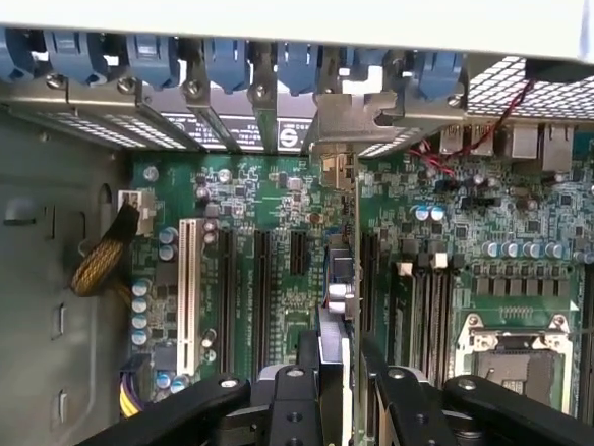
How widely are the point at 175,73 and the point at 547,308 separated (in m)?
0.248

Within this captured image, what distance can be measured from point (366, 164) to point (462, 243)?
7.5 cm

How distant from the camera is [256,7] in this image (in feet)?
0.262

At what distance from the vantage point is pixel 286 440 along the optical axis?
7.7 centimetres

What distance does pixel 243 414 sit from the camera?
0.097 m

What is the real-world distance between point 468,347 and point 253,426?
0.605 feet

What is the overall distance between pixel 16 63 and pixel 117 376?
18.0 centimetres

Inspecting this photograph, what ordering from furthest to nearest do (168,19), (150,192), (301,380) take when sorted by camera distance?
(150,192)
(301,380)
(168,19)

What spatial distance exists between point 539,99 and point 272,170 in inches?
5.40

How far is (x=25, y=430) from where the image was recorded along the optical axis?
0.154 metres

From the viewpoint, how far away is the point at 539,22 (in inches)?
3.28

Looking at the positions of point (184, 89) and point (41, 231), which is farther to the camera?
point (41, 231)

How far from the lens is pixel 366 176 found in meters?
0.235

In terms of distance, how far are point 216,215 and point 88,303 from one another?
79 millimetres

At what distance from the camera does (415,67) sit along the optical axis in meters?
0.116

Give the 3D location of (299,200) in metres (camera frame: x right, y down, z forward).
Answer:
(0.002, -0.013, 0.234)

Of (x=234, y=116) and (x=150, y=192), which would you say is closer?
(x=234, y=116)

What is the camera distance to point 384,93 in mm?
126

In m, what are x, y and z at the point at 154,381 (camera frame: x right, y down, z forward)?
(-0.082, 0.090, 0.230)

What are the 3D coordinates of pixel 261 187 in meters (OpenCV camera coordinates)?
(-0.020, -0.020, 0.233)

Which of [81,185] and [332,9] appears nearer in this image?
[332,9]

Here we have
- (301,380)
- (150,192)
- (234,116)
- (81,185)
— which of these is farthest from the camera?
(150,192)

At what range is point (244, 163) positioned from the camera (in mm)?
232
